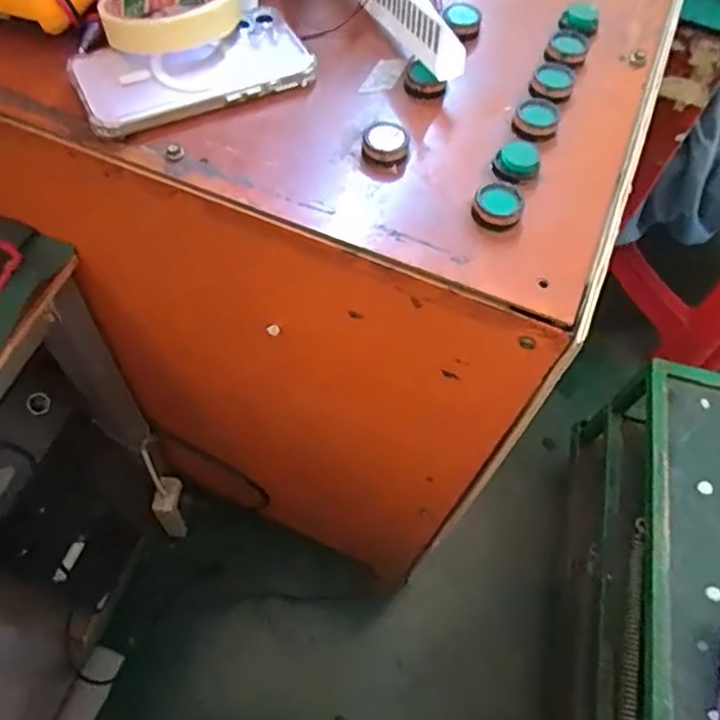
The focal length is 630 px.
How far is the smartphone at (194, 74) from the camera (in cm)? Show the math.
Edge pixels: (81, 103), (303, 44)
Physical size across the line of sight ~ 15.5 cm
Apparent size = sqrt((303 - 81)**2 + (103 - 44)**2) = 230 px
Distance = focal length * physical size / apparent size = 630 * 15.5 / 230 = 42.5 cm
